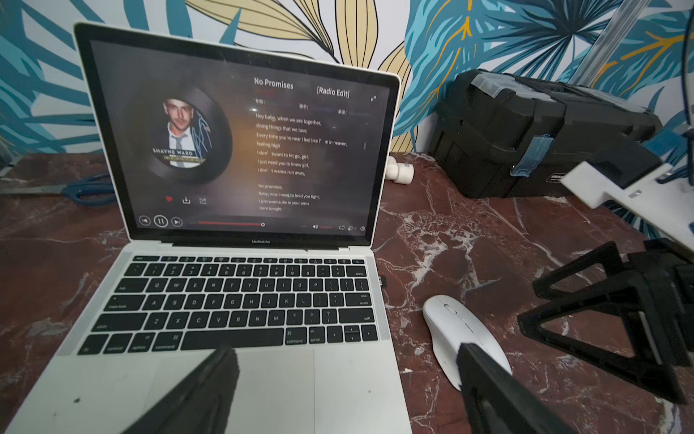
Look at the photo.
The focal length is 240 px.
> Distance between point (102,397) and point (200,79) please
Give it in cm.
27.0 cm
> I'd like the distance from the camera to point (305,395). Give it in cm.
21.9 cm
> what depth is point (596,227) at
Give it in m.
0.508 m
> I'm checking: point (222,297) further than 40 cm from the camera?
No
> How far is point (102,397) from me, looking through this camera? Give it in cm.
19.7 cm
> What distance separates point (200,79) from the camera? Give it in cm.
23.4 cm
